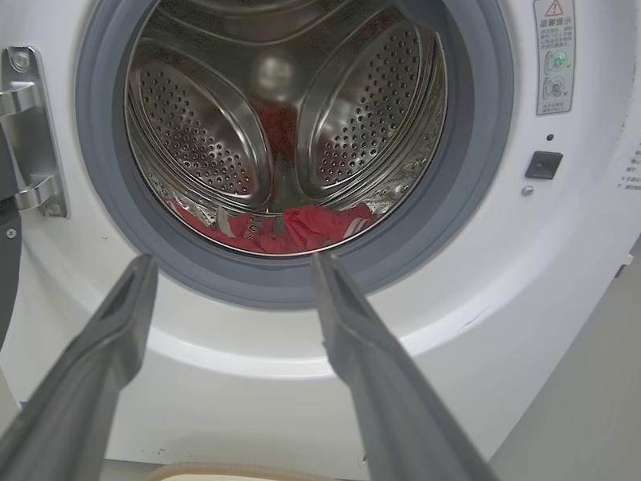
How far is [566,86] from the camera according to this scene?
321mm

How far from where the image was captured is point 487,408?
1.591ft

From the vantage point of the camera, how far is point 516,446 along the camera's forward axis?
0.685m

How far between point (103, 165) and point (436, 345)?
0.360 metres

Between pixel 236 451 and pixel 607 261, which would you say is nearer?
pixel 607 261

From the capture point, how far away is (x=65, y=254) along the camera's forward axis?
0.344 m

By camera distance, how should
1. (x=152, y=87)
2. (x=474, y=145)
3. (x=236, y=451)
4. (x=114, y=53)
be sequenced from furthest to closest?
(x=152, y=87) → (x=236, y=451) → (x=474, y=145) → (x=114, y=53)

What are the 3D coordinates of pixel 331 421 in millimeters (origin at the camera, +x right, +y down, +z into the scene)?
(12, 218, 479)

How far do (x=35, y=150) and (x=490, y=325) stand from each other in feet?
1.453

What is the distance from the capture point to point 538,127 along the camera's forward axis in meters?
0.335

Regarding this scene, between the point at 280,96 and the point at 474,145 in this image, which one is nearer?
the point at 474,145

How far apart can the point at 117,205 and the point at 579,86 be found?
1.237 ft

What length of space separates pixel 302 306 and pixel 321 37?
1.491 feet

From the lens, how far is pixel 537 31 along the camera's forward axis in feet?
0.978

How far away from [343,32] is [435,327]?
18.73 inches

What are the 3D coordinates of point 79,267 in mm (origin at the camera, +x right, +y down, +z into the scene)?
(-239, 27, 354)

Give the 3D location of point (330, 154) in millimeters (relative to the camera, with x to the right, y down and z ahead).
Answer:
(17, -159, 746)

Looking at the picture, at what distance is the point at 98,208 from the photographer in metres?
0.327

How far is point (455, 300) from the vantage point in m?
0.416

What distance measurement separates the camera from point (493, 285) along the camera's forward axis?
1.324 feet

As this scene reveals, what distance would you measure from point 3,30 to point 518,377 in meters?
0.572

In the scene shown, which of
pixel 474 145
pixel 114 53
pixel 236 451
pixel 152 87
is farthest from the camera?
pixel 152 87

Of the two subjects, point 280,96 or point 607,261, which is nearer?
point 607,261
